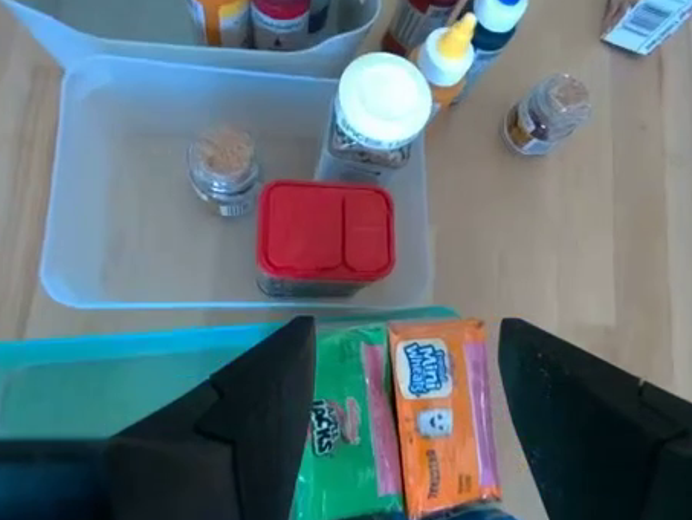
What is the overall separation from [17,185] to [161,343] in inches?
5.03

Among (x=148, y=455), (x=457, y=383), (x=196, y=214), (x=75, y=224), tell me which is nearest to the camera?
(x=148, y=455)

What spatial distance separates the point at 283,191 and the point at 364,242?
0.149 ft

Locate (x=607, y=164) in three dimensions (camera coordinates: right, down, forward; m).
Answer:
(0.203, -0.074, 0.375)

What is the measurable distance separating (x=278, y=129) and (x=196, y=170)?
0.078 metres

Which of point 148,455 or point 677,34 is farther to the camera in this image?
point 677,34

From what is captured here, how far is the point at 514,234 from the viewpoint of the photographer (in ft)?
1.144

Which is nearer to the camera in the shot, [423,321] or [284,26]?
[423,321]

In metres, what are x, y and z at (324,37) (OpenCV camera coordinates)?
(-0.014, -0.154, 0.341)

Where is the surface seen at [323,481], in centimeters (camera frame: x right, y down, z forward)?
(-0.8, 7.6, 17.2)

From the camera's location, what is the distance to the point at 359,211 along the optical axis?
0.788ft

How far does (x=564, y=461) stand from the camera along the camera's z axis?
0.078 metres

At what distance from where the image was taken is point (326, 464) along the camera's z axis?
0.173 meters

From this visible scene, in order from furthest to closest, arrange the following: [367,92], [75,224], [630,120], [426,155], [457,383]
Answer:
[630,120], [426,155], [75,224], [367,92], [457,383]

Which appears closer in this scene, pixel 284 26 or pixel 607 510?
pixel 607 510

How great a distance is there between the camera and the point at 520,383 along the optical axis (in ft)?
0.304

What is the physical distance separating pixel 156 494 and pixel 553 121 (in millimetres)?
330

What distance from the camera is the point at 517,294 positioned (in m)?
0.340

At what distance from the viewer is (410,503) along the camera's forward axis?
0.178 meters

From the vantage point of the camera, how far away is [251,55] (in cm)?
26.4

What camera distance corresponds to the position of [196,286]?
0.300 metres

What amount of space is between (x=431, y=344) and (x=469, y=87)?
0.721ft

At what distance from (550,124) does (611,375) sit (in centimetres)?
28.2
